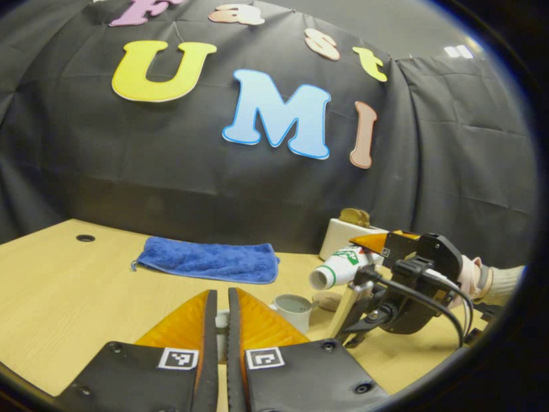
farther object (the surface at (131, 182) | the surface at (255, 153))	The surface at (255, 153)
farther object (the surface at (112, 221) | the surface at (319, 231))	The surface at (319, 231)
farther object (the surface at (209, 265) | the surface at (285, 170))	The surface at (285, 170)
